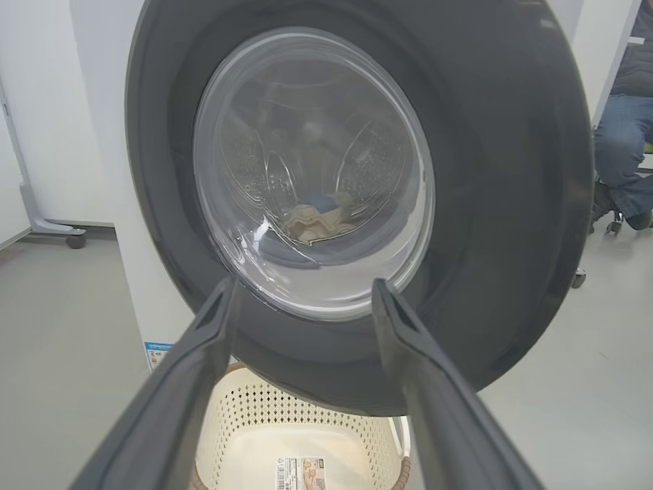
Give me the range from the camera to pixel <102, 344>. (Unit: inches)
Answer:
Approximately 29.1 inches.
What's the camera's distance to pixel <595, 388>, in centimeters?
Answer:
Approximately 75.2 centimeters.
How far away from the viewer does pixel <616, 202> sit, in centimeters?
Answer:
Approximately 155.7 centimeters.
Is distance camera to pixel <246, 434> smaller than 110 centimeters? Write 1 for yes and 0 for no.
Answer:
1
